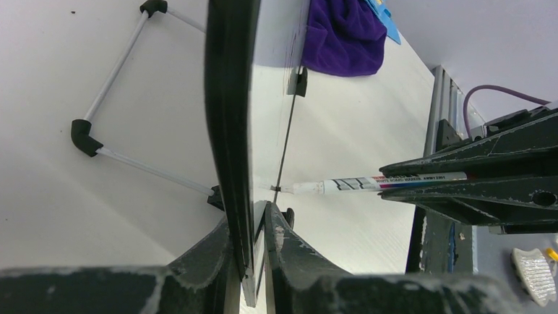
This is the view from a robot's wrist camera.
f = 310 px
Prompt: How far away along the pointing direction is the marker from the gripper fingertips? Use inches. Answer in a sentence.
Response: The axial distance from the jaws to the marker is 1.7 in.

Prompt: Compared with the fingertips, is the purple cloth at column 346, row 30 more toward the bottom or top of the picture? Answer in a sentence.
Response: The purple cloth at column 346, row 30 is nearer the top of the picture than the fingertips.

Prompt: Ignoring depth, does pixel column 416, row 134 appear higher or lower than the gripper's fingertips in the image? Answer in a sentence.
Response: Pixel column 416, row 134 is higher in the image.

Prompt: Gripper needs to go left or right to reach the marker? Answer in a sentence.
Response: To line up with the marker, the gripper must shift right.

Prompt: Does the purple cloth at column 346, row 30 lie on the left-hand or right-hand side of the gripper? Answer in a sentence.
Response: The side of the gripper that the purple cloth is on is the right.

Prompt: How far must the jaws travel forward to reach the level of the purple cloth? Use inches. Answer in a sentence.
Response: For the fingertips to be even with the purple cloth, the arm must advance 13.3 in.

